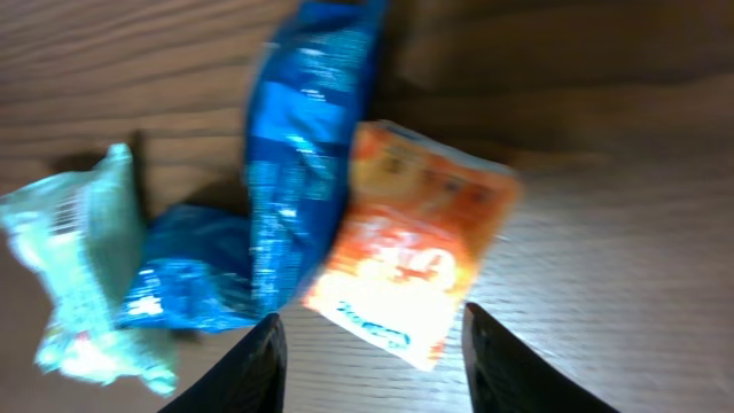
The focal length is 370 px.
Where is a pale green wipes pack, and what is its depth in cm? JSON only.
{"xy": [72, 223], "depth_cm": 16.1}
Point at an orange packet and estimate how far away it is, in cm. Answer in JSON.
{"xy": [434, 195], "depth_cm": 10.6}
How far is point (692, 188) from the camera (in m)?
0.113
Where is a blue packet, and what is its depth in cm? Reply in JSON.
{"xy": [314, 84], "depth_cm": 11.1}
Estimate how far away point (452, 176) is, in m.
0.106
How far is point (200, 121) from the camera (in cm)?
16.9
